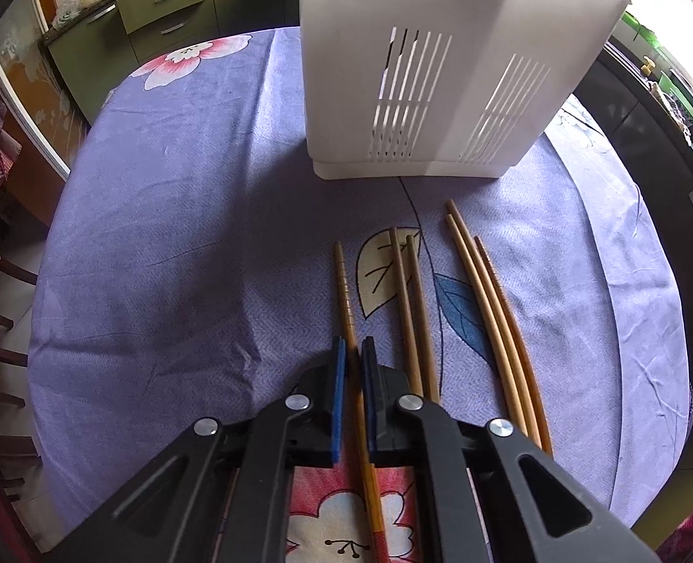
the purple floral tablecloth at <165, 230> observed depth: 14.3 cm.
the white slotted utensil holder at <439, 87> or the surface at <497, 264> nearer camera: The white slotted utensil holder at <439, 87>.
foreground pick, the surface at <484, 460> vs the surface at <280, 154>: The surface at <484, 460>.
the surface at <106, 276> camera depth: 13.2 cm.
